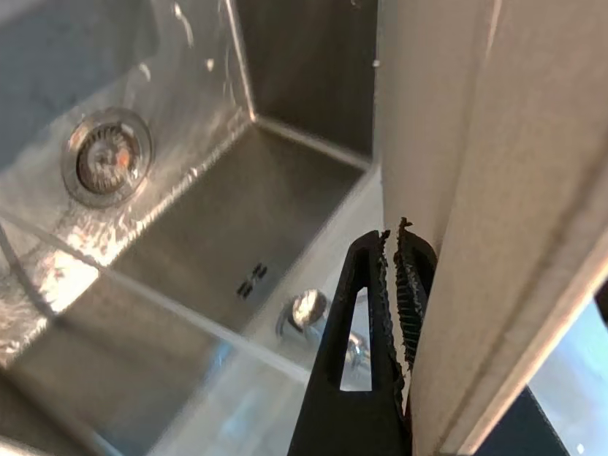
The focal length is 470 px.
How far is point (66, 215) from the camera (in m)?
0.471
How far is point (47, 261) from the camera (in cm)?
47.5
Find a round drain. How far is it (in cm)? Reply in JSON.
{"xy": [108, 145], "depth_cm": 47.9}
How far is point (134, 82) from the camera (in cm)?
47.1
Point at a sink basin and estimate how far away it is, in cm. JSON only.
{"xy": [24, 66], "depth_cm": 37.7}
